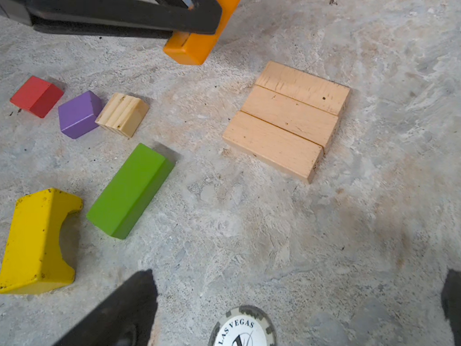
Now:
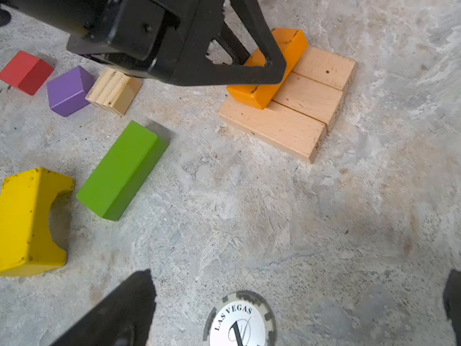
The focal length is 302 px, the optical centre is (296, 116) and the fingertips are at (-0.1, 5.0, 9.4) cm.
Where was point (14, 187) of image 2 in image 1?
[27, 206]
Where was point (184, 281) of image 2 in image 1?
[189, 297]
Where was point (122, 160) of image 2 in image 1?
[131, 181]
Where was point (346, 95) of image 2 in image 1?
[341, 119]
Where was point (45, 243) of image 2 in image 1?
[55, 261]
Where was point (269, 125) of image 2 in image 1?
[269, 148]
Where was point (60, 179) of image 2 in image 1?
[70, 199]
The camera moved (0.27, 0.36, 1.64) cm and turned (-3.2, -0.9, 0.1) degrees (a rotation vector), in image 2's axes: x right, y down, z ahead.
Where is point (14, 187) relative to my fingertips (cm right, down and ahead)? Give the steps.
Match in image 1: (27, 206)
Lens distortion: small
Without the rotation = (27, 206) rotated by (3.2, 0.9, -0.1) degrees = (39, 187)
Parallax in x = 39 - 14 = 25 px
Pixels from centre = 39 - 296 = -257 px
Depth = (focal length * move right - pixels from centre * move ahead) / parallax = (302 * 0.27 - (-257) * 1.64) / 25 = (81.54 - (-421.48)) / 25 = 503.02 / 25 = 20.1 cm
Right of the camera ~ -18.8 cm
Down from the camera ~ 4.3 cm
Offset = (right, down, depth) - fingertips = (-18.8, 4.3, 20.1) - (-0.1, 5.0, 9.4) = (-18.7, -0.7, 10.7) cm
Would the fingertips close on that exact spot? no
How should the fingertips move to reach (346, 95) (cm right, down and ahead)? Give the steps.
Match in image 1: (341, 119)
Lens distortion: small
Without the rotation = (341, 119) rotated by (3.2, 0.9, -0.1) degrees = (346, 102)
Parallax in y = 102 - 95 = 7 px, too small to triangulate
Estimated depth ~ 22.2 cm
Right of the camera ~ 3.6 cm
Down from the camera ~ -1.4 cm
Offset = (right, down, depth) - fingertips = (3.6, -1.4, 22.2) - (-0.1, 5.0, 9.4) = (3.7, -6.4, 12.8) cm
Would the fingertips close on that exact spot? no
